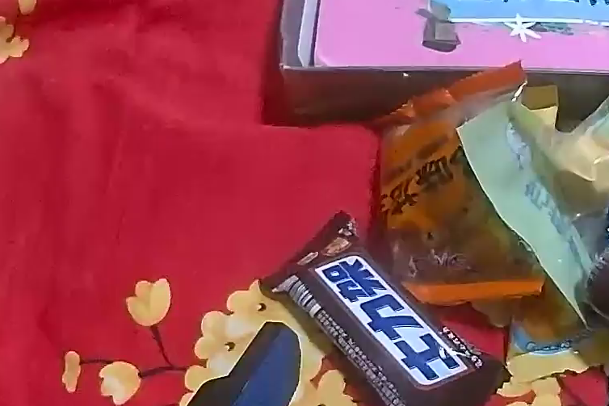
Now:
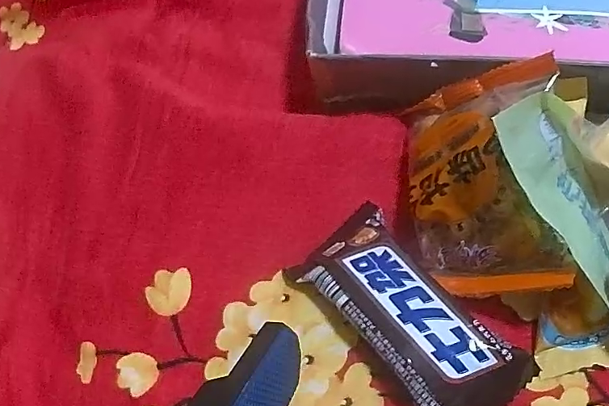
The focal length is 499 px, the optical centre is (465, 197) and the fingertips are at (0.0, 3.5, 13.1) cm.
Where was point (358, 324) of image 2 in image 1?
[331, 332]
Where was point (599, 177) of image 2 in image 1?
[569, 185]
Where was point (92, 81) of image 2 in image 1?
[75, 95]
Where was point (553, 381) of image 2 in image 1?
[525, 386]
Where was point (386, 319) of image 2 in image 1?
[357, 327]
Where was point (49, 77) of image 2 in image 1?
[34, 90]
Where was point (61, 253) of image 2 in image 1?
[47, 264]
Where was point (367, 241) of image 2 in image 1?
[339, 251]
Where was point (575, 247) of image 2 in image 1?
[543, 255]
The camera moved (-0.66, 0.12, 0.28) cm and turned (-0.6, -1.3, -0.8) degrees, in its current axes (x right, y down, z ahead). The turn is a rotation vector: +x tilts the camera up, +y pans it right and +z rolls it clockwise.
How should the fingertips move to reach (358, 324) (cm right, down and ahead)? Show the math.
In image 1: (331, 332)
Lens distortion: too large to triangulate
Depth by eye ≈ 15.1 cm
Right of the camera ≈ -3.4 cm
Down from the camera ≈ 4.0 cm
Offset = (right, down, depth) - fingertips = (-3.4, 4.0, 15.1) - (0.0, 3.5, 13.1) = (-3.4, 0.5, 2.0) cm
Between the fingers? no
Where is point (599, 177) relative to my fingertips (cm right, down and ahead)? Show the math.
In image 1: (569, 185)
Lens distortion: too large to triangulate
Depth by eye ≈ 17.9 cm
Right of the camera = (x - centre x) × depth / focal length = (599 - 465) × 17.9 / 499 = 4.8 cm
Down from the camera = (y - centre y) × depth / focal length = (177 - 197) × 17.9 / 499 = -0.7 cm
Offset = (right, down, depth) - fingertips = (4.8, -0.7, 17.9) - (0.0, 3.5, 13.1) = (4.8, -4.2, 4.8) cm
Between the fingers? no
